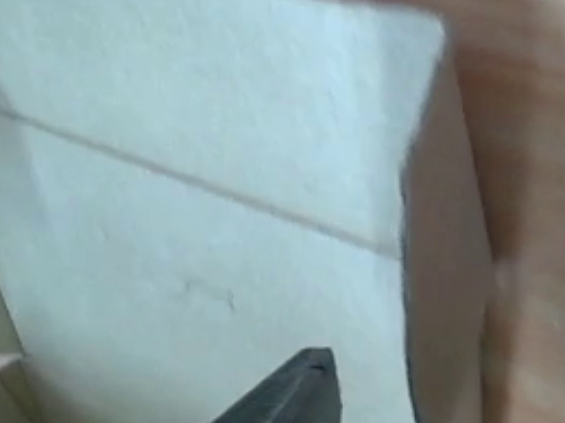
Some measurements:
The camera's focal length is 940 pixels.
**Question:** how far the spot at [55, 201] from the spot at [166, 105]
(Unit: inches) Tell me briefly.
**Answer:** They're about 2.5 in apart.

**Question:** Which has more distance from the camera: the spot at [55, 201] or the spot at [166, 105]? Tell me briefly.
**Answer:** The spot at [55, 201], by depth.

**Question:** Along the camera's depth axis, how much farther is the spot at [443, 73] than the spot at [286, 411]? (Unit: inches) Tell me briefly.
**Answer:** By about 0.8 in.

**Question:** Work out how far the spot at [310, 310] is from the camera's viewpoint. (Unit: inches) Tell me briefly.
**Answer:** Close to 7.5 in.

